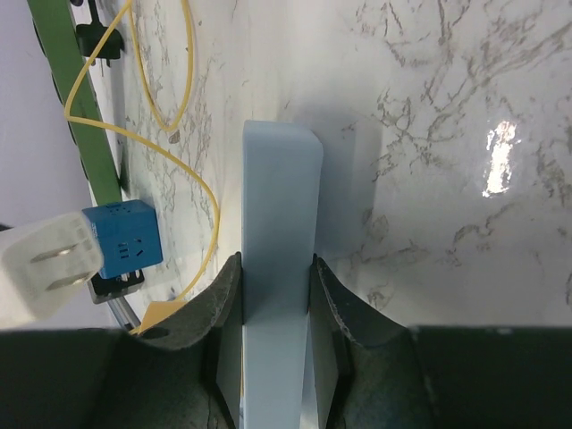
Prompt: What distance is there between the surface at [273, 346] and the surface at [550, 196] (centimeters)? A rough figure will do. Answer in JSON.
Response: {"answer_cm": 10}

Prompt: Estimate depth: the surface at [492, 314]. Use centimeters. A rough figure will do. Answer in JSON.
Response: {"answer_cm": 10}

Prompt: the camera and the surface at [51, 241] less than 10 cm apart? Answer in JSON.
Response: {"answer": false}

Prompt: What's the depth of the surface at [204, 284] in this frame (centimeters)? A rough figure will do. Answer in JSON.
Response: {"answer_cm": 29}

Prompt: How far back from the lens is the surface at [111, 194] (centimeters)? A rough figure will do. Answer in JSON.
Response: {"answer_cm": 41}

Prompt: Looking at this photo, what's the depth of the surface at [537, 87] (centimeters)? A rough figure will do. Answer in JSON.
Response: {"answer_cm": 8}

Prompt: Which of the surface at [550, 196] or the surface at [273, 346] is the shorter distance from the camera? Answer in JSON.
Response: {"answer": "surface at [550, 196]"}

